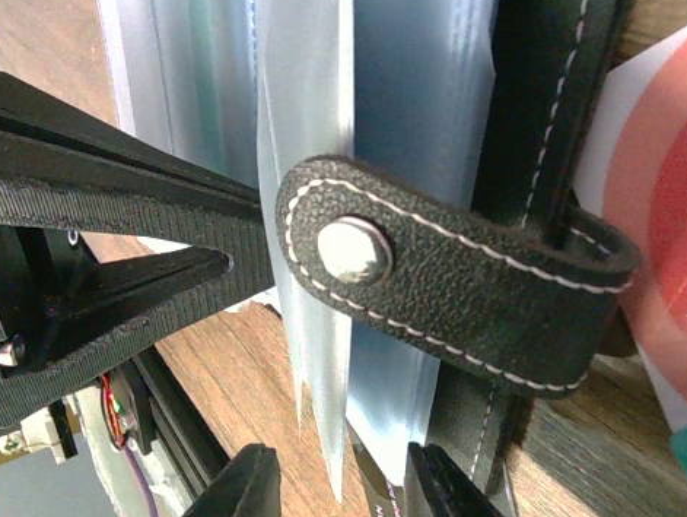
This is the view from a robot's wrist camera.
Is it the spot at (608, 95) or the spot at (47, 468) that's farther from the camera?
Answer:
It would be the spot at (47, 468).
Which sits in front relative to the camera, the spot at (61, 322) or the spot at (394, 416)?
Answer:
The nearer one is the spot at (394, 416).
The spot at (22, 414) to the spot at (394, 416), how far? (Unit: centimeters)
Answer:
My estimate is 8.1 centimetres.
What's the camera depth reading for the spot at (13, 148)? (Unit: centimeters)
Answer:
10.5 centimetres, roughly.
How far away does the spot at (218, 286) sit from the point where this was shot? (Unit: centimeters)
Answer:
Close to 12.6 centimetres.
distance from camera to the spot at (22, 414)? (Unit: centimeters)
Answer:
12.2 centimetres or so.
